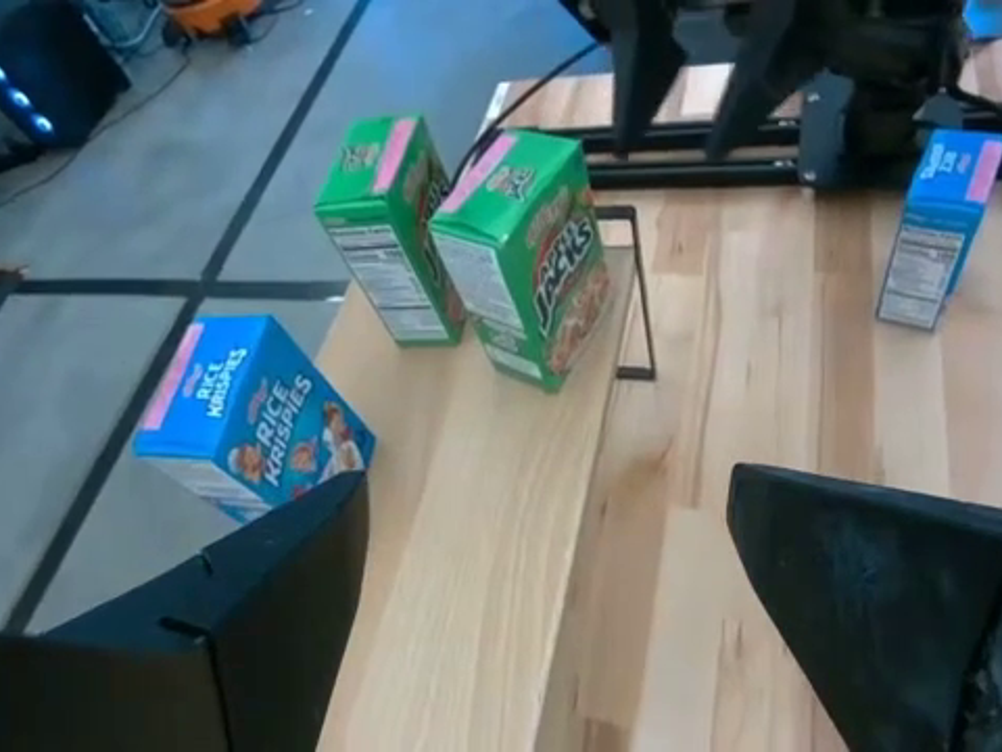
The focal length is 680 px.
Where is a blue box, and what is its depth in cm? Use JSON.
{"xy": [952, 180], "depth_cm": 41.8}
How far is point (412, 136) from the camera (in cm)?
35.1
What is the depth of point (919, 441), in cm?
45.8
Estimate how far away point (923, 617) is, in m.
0.066
